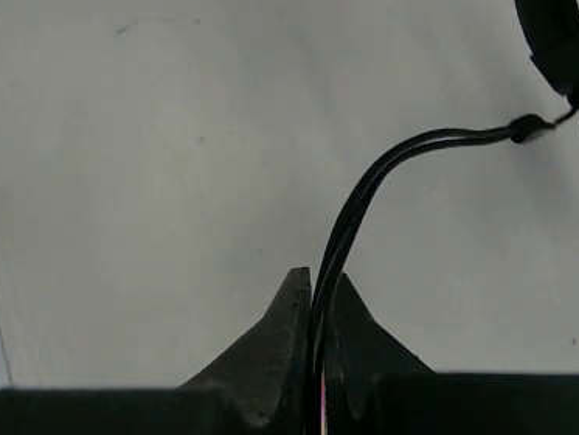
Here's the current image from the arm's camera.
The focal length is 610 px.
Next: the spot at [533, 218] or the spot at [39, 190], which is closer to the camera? spot at [39, 190]
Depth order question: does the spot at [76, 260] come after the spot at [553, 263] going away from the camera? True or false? false
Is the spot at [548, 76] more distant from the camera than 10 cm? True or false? true
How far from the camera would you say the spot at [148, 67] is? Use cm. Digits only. 42
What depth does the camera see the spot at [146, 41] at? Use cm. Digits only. 43
